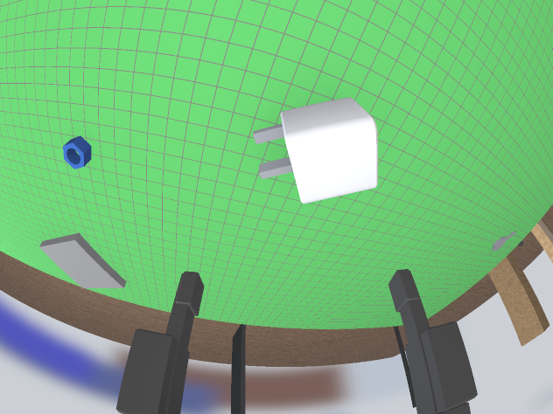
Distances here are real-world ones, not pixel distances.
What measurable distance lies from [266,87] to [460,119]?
0.13 metres

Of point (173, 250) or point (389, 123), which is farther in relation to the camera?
point (173, 250)

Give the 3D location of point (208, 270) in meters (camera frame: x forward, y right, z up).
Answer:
(0.222, -0.066, -0.061)

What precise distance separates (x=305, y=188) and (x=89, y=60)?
14.3 cm

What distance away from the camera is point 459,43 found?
3.58 inches

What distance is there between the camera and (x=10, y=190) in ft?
0.46

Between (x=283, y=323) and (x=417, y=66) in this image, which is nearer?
(x=417, y=66)

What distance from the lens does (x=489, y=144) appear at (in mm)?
137

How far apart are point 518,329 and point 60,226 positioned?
191.7 centimetres

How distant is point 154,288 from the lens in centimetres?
24.9

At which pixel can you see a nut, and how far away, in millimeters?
(73, 155), 126 millimeters

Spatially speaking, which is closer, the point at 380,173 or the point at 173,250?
the point at 380,173

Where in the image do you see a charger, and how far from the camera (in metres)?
(325, 148), 0.098 metres

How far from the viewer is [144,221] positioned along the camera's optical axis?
0.18m

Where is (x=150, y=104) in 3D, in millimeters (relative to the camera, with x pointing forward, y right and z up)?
(115, -72, 58)

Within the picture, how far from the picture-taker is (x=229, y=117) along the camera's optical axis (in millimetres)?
126

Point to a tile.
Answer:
(81, 262)

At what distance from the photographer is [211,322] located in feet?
7.14

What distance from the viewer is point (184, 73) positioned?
0.350 ft

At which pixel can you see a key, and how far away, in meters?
[501,241], 0.228 meters

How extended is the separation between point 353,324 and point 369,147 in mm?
346
